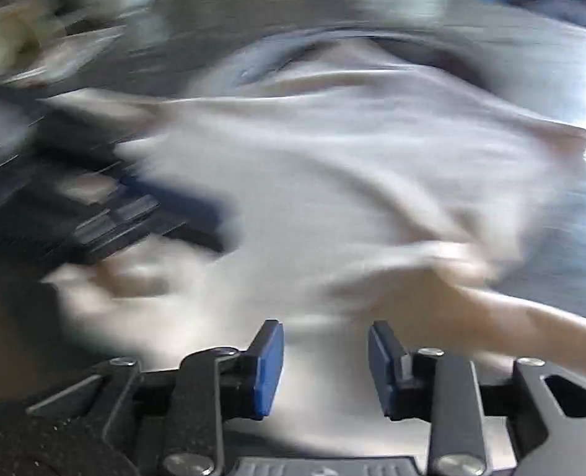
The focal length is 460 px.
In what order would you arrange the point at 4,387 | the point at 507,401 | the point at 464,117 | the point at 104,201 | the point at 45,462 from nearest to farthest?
the point at 45,462 → the point at 507,401 → the point at 104,201 → the point at 4,387 → the point at 464,117

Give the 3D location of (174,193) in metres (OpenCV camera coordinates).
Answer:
(-0.053, -0.020, 0.201)

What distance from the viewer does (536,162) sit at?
0.932 feet

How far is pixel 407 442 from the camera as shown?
16.8 cm

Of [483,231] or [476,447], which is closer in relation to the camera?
[476,447]

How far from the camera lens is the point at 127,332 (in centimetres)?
21.0

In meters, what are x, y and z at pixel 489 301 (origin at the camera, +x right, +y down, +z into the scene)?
(0.087, 0.029, 0.190)

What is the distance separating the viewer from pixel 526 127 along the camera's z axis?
0.319 meters

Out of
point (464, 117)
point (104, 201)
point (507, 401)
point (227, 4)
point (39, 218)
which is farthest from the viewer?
point (227, 4)

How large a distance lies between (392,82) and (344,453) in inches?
12.53

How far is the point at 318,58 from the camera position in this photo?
1.417 ft

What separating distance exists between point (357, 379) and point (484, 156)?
0.622ft

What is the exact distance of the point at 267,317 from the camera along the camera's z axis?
8.66 inches

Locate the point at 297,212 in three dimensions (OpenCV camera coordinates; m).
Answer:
(0.002, -0.015, 0.275)

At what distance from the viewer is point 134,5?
2.134 ft

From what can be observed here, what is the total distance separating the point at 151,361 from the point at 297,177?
0.153 m

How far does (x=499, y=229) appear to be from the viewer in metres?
0.242

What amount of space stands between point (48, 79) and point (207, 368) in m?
0.535

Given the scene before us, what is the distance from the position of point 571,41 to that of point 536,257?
397mm

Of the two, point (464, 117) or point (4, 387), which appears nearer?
point (4, 387)

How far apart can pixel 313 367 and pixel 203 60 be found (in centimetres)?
38.5

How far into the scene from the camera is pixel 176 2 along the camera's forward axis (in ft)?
2.193
